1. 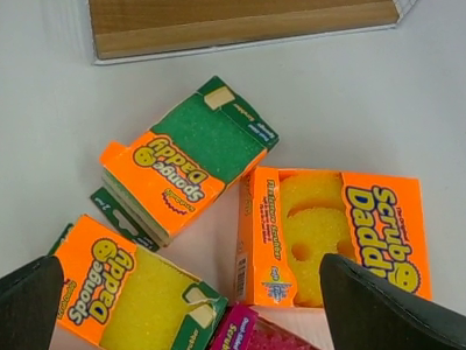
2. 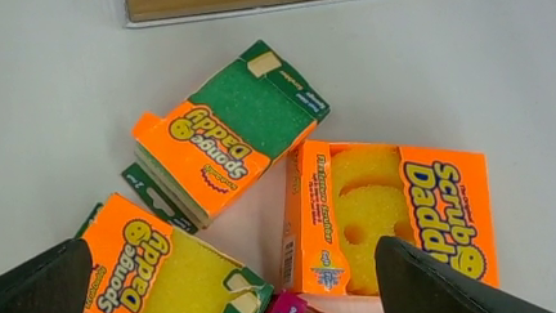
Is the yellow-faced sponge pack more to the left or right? left
